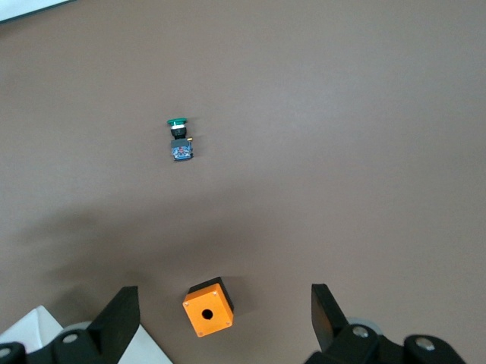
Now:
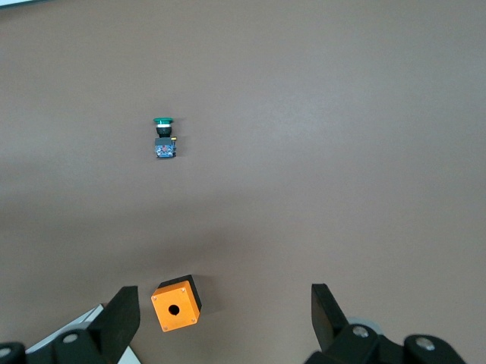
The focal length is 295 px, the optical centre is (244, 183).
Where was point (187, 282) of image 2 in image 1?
[217, 285]
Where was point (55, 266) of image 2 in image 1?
[82, 280]
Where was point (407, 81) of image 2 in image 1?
[430, 53]
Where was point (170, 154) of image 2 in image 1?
[187, 155]
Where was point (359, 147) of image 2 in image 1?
[384, 129]
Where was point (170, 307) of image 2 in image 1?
[203, 312]
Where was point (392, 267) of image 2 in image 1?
[430, 251]
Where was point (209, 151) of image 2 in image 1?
[227, 148]
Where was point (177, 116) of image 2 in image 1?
[191, 115]
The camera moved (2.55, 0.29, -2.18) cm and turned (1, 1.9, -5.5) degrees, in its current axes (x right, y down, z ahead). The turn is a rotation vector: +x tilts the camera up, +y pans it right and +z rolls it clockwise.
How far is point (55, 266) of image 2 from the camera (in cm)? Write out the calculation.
In image 1: (82, 280)
Lens distortion: small
With the camera's turn undone = (82, 280) rotated by (-1, -1.9, 5.5) degrees = (59, 271)
Parallax in y = 271 - 266 = 5 px, too small to triangulate
Depth ≈ 63.6 cm
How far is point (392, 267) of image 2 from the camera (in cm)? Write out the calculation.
In image 1: (430, 251)
Lens distortion: small
With the camera's turn undone = (430, 251) rotated by (-1, -1.9, 5.5) degrees = (410, 272)
Parallax in x = 410 - 392 = 18 px
Pixels from centre = 410 - 244 = 166 px
Depth = (focal length * move right - pixels from centre * move ahead) / parallax = (295 * 2.55 - 166 * (-2.18)) / 18 = (752.25 - (-361.88)) / 18 = 1114.13 / 18 = 61.9 cm
